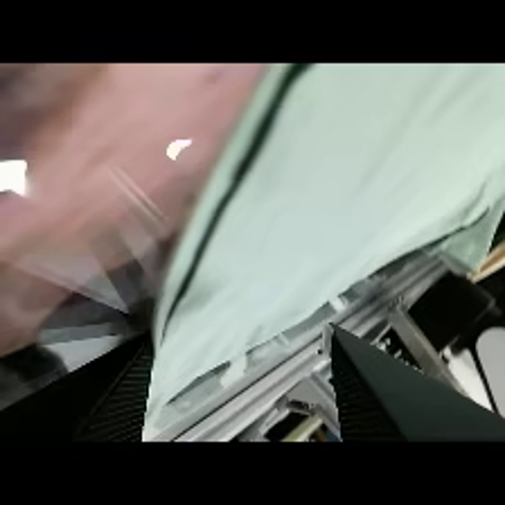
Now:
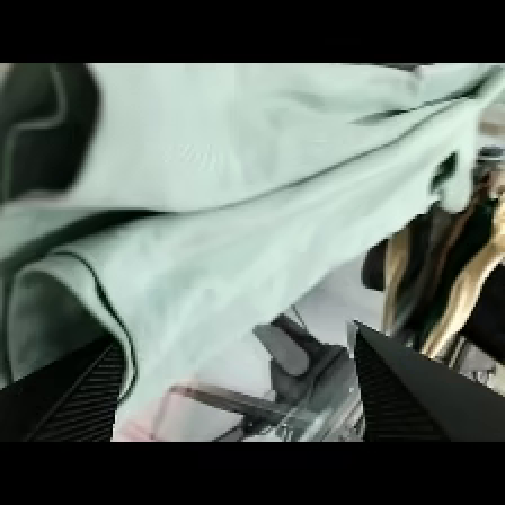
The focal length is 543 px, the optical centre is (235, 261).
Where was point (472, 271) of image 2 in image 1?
out of view
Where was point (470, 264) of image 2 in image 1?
out of view
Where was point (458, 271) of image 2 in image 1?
out of view
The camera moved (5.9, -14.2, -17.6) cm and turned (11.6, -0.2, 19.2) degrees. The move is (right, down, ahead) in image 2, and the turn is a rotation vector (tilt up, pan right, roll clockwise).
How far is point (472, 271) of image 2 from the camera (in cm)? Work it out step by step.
Same point in image 1: out of view, so can't triangulate
Estimated depth ≈ 89.5 cm
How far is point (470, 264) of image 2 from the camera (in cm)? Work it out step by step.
Same point in image 1: out of view, so can't triangulate
Estimated depth ≈ 89.4 cm
